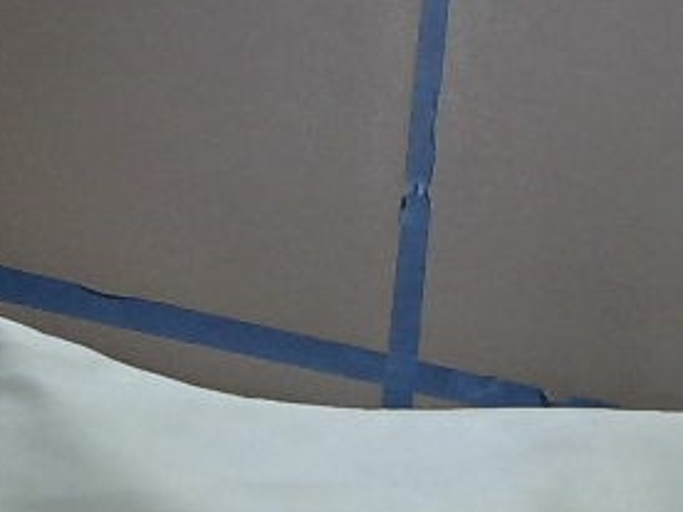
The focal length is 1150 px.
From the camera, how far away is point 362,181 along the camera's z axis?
1.249 feet

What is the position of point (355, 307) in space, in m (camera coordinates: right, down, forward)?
(0.004, 0.016, 0.370)

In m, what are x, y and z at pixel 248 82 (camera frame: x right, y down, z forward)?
(-0.030, -0.057, 0.375)

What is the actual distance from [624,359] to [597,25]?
0.12 meters

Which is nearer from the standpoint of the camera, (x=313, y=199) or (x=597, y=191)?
(x=313, y=199)

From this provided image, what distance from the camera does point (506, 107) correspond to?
0.41 m

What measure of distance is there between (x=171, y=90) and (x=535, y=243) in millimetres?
132

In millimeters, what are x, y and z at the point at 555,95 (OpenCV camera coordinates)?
(75, -57, 414)

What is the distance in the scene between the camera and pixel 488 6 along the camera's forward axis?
0.41m

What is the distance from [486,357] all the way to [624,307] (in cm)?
5.5

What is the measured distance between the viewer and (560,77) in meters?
0.42

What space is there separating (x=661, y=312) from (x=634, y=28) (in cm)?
10.5

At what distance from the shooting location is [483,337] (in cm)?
38.2

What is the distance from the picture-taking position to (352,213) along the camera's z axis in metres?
0.38

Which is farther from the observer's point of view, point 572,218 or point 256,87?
point 572,218

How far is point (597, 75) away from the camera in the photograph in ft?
1.38

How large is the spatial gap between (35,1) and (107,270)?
0.09 metres

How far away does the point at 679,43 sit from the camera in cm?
43.7

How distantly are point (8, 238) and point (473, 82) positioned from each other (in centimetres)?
16.9

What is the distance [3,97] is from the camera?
34.6cm

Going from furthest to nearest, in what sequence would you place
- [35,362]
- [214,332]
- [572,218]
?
1. [572,218]
2. [214,332]
3. [35,362]

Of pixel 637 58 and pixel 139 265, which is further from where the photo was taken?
pixel 637 58

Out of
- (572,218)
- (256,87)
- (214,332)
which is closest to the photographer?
(214,332)
